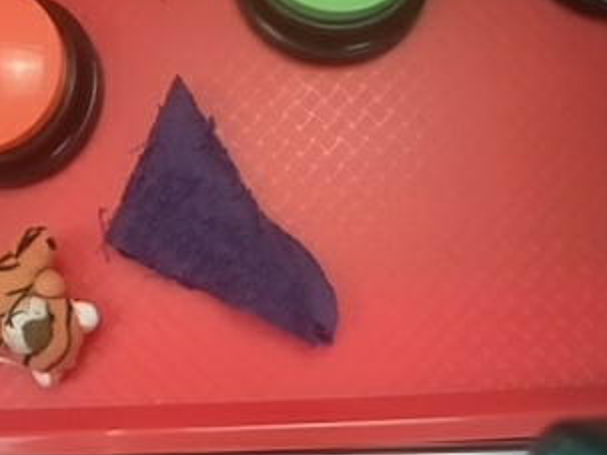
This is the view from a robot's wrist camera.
I'm checking: the rag at [215, 217] further than 0.47 meters from the camera? Write 1 for yes and 0 for no. 0
How far is the surface at [269, 135] to the surface at [337, 243]? Use m. A rough figure will do. Leave out the unit. 0.06
Along the viewing direction, how far away is the surface at [67, 437]? Use m. A rough figure will do. Leave out the unit. 0.27
what's the real distance the rag at [215, 217] to the surface at [97, 183]
Use m. A rough figure will do. Leave out the unit. 0.06
Depth to the surface at [269, 135], please. Use m. A rough figure will do. Leave out the unit. 0.29
The surface at [41, 399] is how far from the surface at [67, 437]? Use m. A rough figure will do. Leave out the unit. 0.02
For this image, determine the depth of the surface at [441, 191]. Use m. A rough figure will do. Leave out the unit. 0.29
